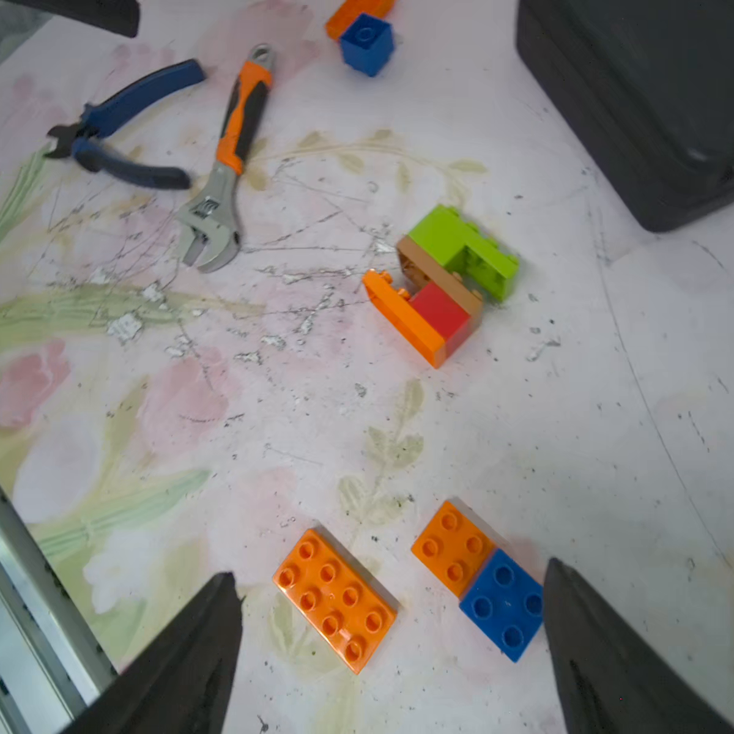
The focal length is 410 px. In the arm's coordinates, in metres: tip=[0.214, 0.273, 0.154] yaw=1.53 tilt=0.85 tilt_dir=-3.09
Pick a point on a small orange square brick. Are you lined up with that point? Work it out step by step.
Small orange square brick: at (448, 550)
Spot straight below the gripper: (414, 562)
Error right in the image ≈ 0.017 m
Error up in the image ≈ 0.006 m
Image right, in the arm's axes = (cos(yaw), sin(yaw)) = (cos(1.53), sin(1.53)) = (0.041, 0.999)
Image up, in the arm's axes = (-sin(yaw), cos(yaw)) = (-0.999, 0.041)
Move = error right × image right + error up × image up = 0.017 × (0.041, 0.999) + 0.006 × (-0.999, 0.041) = (-0.005, 0.017) m
Goal = tip + move = (0.214, 0.273) + (-0.005, 0.017) = (0.209, 0.290) m
Length of the move = √((-0.005)² + 0.017²) = 0.018 m
Lined up (within 0.02 m)? 0.018 < 0.02, so yes
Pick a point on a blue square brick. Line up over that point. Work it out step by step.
Blue square brick: at (502, 604)
Spot straight below the gripper: (414, 562)
Error right in the image ≈ 0.041 m
Error up in the image ≈ -0.015 m
Image right, in the arm's axes = (cos(yaw), sin(yaw)) = (cos(1.53), sin(1.53)) = (0.041, 0.999)
Image up, in the arm's axes = (-sin(yaw), cos(yaw)) = (-0.999, 0.041)
Move = error right × image right + error up × image up = 0.041 × (0.041, 0.999) + (-0.015) × (-0.999, 0.041) = (0.017, 0.040) m
Goal = tip + move = (0.214, 0.273) + (0.017, 0.040) = (0.231, 0.313) m
Length of the move = √(0.017² + 0.040²) = 0.043 m
Lined up before moving (within 0.02 m)? 0.043 ≥ 0.02, so no
